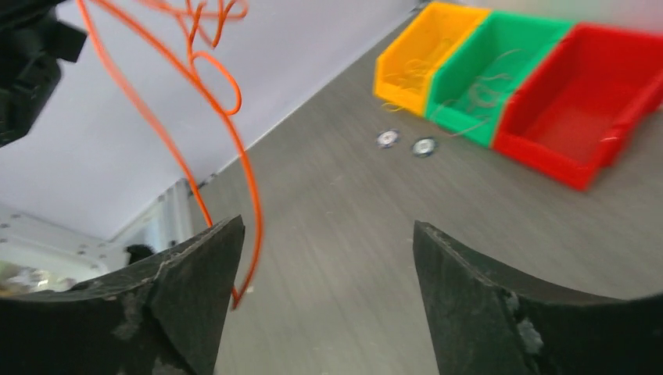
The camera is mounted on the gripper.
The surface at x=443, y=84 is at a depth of 513 mm.
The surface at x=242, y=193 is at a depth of 711 mm.
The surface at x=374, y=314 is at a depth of 451 mm.
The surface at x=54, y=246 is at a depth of 459 mm.
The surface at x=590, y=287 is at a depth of 353 mm.
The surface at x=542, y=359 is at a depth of 62 mm.
